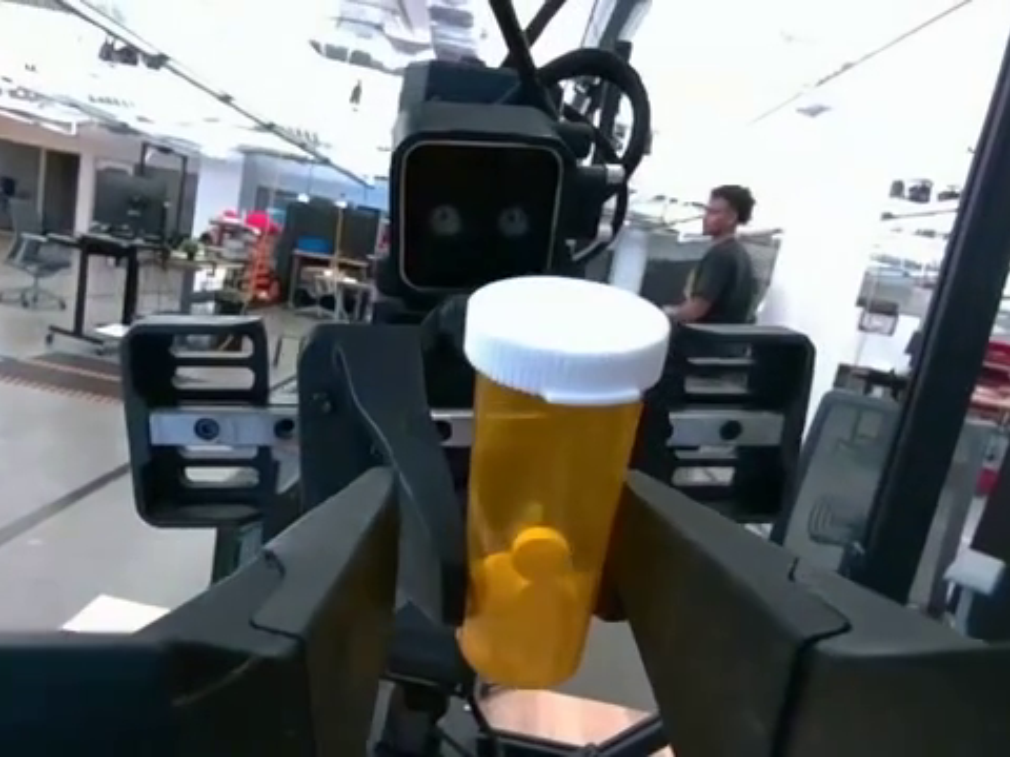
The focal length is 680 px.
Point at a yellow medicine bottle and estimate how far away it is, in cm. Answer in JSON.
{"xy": [564, 335], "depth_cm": 8.2}
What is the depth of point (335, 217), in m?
5.644
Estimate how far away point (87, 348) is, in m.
5.270
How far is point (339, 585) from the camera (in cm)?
6.9
